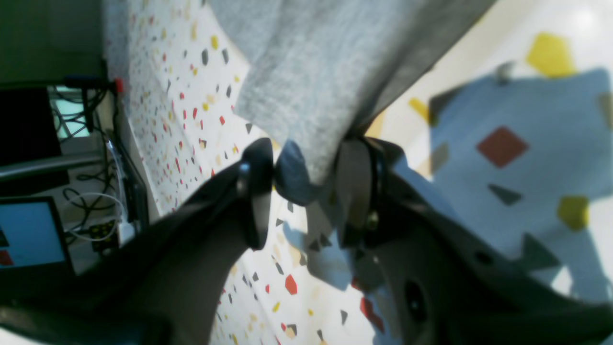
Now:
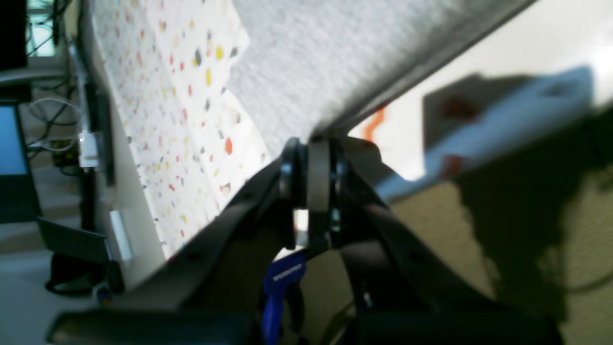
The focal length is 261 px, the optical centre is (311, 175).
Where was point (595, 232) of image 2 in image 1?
out of view
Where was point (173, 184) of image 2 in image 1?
hidden
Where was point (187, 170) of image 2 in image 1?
hidden
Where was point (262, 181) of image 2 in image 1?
on the gripper
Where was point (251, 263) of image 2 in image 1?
on the gripper
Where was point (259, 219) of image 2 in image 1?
on the gripper
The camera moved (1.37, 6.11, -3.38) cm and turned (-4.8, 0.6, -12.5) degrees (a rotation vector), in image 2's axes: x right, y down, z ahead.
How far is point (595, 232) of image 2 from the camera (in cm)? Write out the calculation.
Match in image 1: out of view, so can't triangulate
Depth by eye ≈ 51.3 cm
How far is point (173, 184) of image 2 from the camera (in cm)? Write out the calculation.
Match in image 1: hidden, so can't triangulate
Depth by eye ≈ 31.8 cm
